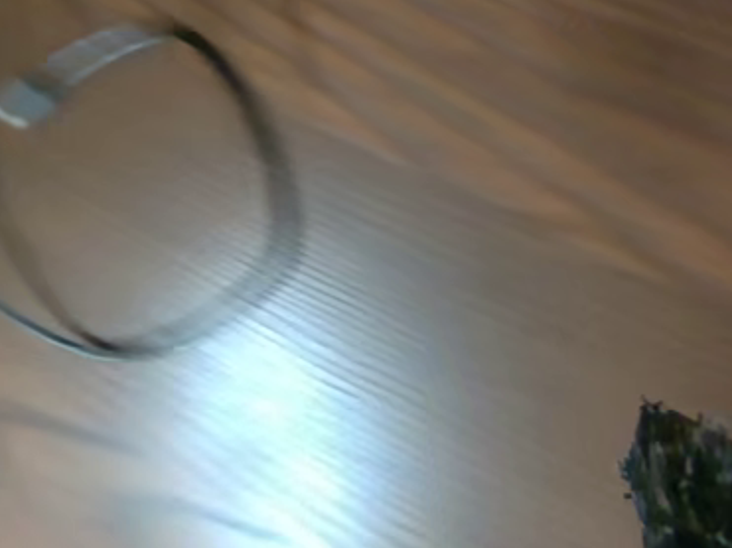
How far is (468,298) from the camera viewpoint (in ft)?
0.869

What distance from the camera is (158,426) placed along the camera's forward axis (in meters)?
0.307

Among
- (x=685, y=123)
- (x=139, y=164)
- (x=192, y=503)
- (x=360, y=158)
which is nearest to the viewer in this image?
(x=685, y=123)

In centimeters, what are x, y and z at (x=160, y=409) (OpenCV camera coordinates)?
(-10.1, 6.6, 30.5)

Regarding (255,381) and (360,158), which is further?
(255,381)

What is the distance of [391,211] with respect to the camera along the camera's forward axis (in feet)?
0.872

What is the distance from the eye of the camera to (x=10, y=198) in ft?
1.000

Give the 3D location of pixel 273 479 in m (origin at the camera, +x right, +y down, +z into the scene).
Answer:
(-0.044, 0.096, 0.298)

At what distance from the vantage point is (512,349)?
0.868 ft

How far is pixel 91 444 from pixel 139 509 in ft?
0.135

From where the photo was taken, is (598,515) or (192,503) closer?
(598,515)

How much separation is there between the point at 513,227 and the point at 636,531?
12.9 cm

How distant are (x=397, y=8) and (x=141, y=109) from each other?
0.401 feet

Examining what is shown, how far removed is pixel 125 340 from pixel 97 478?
0.078m

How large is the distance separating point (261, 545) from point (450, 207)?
0.182m

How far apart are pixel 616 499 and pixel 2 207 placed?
0.311 meters

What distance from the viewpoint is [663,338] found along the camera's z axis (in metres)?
0.252

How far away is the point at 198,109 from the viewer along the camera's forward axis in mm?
276

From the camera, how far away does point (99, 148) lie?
0.290 metres

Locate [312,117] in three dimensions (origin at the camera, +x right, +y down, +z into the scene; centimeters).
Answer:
(-2.3, -6.6, 26.6)

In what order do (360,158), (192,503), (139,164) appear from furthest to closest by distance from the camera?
(192,503) > (139,164) > (360,158)

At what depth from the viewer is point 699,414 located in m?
0.254

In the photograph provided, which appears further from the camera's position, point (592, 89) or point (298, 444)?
point (298, 444)
